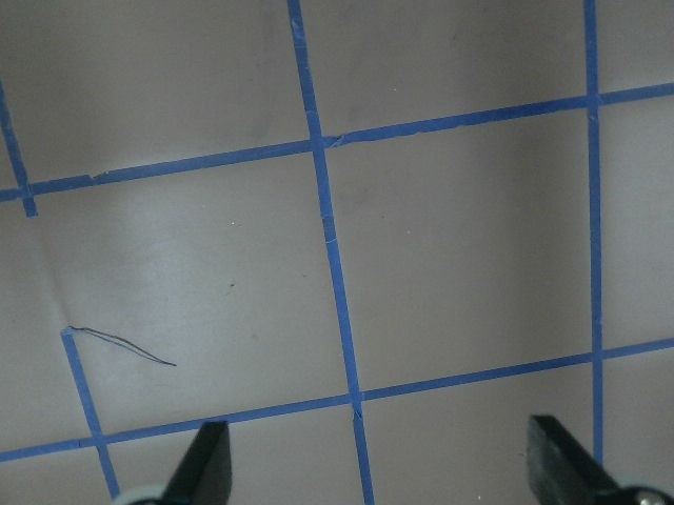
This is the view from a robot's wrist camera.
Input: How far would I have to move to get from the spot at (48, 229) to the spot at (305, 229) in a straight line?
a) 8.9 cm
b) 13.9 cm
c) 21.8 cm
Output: c)
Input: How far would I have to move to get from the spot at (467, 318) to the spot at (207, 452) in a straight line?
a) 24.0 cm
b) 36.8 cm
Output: b)
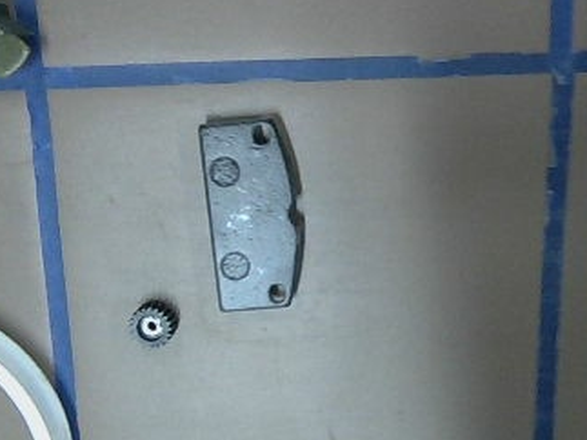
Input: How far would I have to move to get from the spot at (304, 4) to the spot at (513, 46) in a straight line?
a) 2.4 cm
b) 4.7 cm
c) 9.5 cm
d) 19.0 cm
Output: c)
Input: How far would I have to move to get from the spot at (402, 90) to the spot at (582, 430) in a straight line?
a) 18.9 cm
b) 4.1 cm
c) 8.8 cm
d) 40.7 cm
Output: a)
